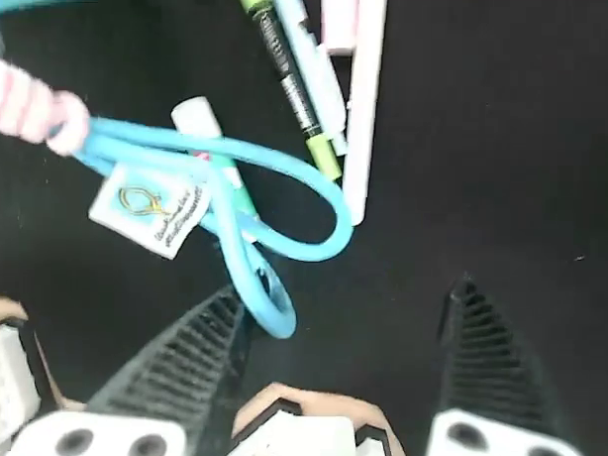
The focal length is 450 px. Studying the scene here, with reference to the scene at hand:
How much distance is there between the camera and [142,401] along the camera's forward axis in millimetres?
86

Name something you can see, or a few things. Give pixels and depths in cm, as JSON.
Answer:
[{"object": "white tag", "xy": [151, 209], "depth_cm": 19.5}]

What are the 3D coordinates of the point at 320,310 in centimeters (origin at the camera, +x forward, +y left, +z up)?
(26.6, -1.0, -4.9)

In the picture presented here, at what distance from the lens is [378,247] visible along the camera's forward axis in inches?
10.15

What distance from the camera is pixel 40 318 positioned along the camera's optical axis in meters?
0.276

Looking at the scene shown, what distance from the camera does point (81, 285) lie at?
271 millimetres

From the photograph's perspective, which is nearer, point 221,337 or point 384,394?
point 221,337

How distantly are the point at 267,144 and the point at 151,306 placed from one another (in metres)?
0.120

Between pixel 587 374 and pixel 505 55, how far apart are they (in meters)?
0.184

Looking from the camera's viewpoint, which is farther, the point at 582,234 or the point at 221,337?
the point at 582,234

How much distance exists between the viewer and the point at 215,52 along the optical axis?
0.246 meters

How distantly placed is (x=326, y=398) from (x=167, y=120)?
0.189m

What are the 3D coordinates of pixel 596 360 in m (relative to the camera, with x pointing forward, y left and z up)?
(0.259, -0.166, -0.075)

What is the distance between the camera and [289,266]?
0.264 meters

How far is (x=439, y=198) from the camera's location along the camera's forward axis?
251mm

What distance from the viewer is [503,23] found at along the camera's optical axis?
236 millimetres

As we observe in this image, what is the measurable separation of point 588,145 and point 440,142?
0.077 meters
